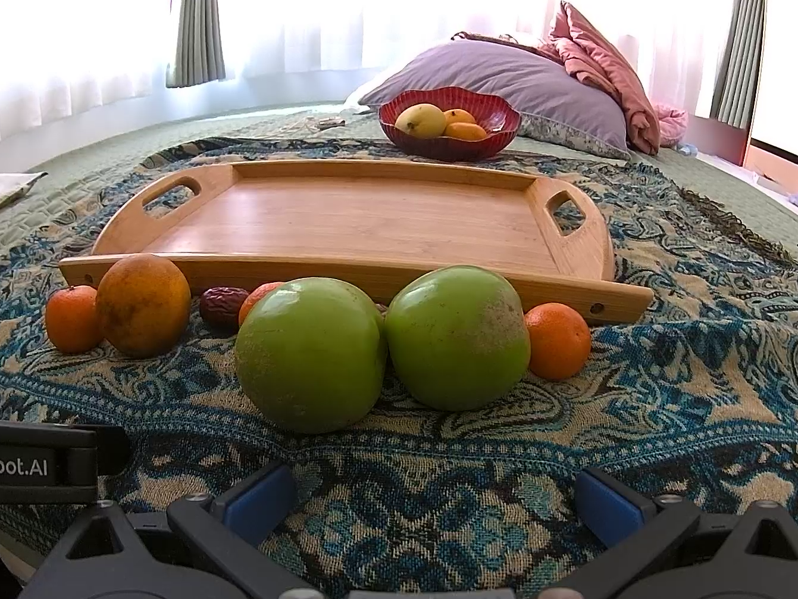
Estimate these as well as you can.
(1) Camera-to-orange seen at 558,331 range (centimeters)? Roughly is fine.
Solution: About 18 cm.
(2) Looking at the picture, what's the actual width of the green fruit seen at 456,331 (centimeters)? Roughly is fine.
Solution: About 5 cm.
